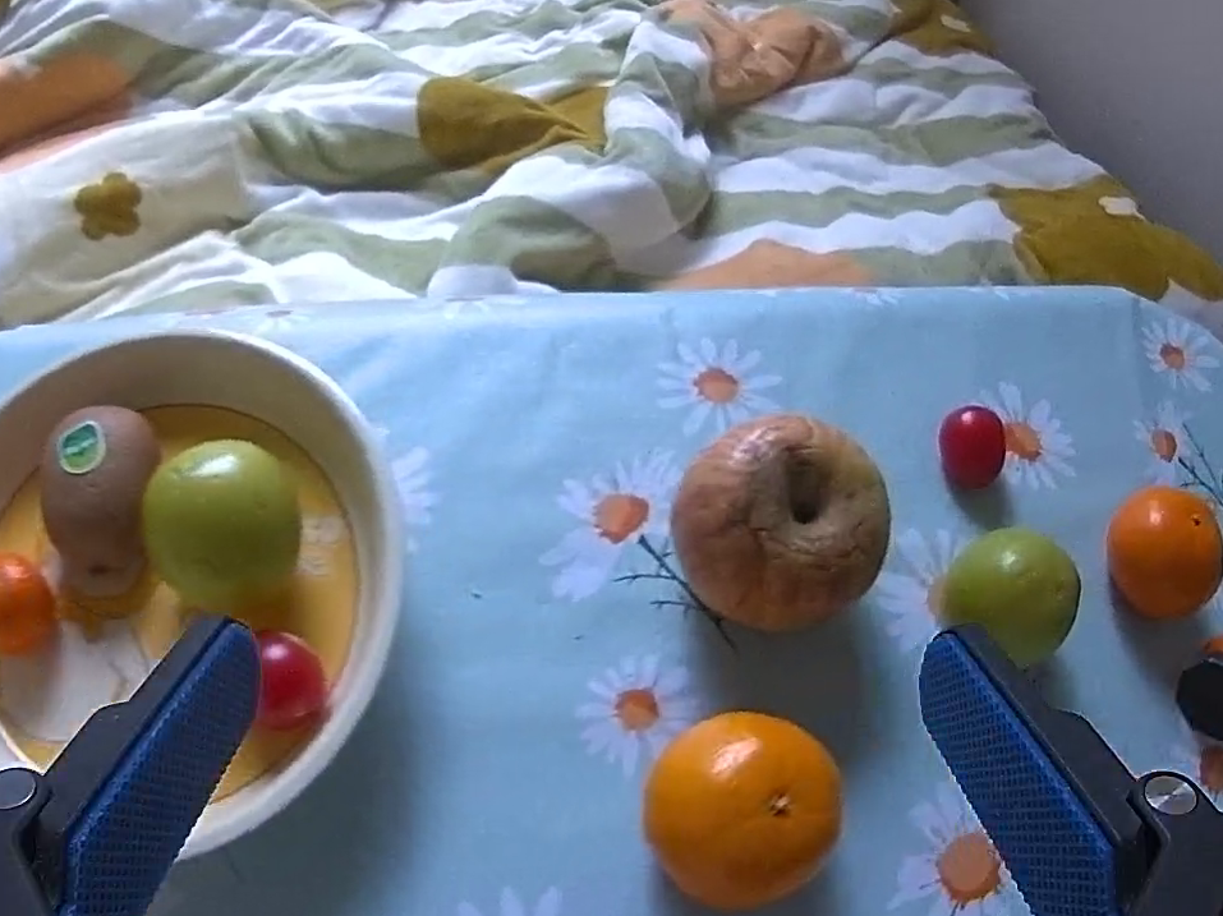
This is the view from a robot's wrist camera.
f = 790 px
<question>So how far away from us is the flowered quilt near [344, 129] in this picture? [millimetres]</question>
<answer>661 mm</answer>
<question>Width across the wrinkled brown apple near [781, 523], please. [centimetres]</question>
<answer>6.9 cm</answer>
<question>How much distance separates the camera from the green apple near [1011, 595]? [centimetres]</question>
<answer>23.3 cm</answer>
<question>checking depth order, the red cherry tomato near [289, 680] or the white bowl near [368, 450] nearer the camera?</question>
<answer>The red cherry tomato</answer>
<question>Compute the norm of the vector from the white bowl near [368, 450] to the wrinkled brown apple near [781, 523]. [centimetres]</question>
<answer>13.5 cm</answer>
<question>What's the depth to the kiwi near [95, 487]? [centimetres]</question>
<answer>22.9 cm</answer>
